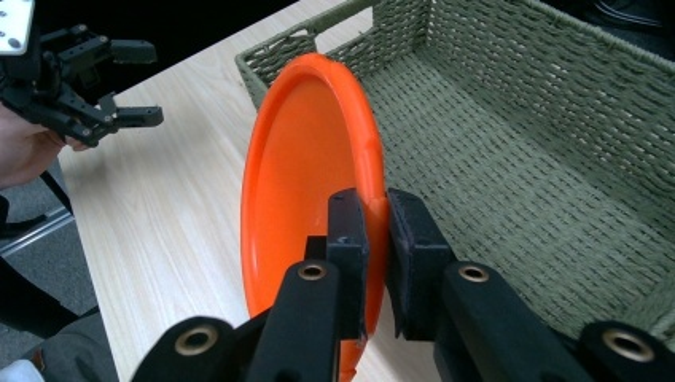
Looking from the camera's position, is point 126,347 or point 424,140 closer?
point 126,347

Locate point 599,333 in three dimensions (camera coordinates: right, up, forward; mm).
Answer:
(41, -23, 54)

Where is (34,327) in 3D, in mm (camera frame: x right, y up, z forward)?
(-477, -215, 543)

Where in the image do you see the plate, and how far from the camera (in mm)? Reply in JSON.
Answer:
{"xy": [311, 175], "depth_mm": 202}

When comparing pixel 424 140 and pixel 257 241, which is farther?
pixel 424 140

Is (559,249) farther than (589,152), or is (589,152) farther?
(589,152)

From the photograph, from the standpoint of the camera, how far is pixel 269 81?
0.380m

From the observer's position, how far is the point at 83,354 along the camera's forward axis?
1.355 feet

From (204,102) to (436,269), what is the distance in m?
0.491

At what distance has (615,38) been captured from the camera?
28.5cm

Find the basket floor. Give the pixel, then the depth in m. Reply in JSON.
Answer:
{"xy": [510, 167], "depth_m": 0.368}

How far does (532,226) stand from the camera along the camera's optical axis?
33.3 centimetres

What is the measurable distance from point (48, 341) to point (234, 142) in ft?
1.179

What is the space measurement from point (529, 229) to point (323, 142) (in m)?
0.249

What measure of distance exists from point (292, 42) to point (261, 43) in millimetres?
33

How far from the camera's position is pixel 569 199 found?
341mm

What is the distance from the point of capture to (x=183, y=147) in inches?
17.88

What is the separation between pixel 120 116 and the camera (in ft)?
1.094

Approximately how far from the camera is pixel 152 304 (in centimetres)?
34.9
